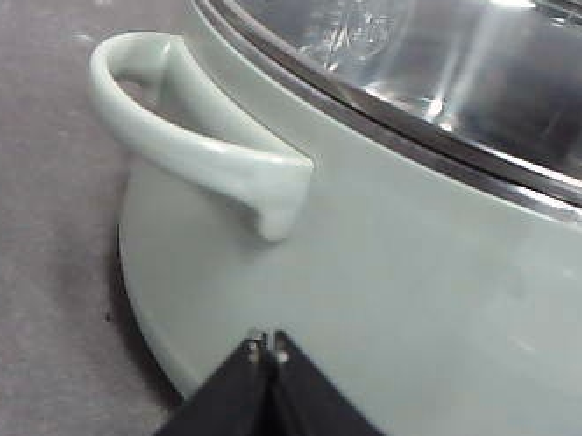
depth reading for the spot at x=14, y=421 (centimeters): 26
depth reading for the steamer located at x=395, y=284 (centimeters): 19
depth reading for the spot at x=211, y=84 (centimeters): 21
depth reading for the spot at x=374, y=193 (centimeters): 19
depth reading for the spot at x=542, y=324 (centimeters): 19
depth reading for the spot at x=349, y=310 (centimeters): 20
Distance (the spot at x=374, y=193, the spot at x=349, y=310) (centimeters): 3
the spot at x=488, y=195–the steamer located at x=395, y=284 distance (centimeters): 3
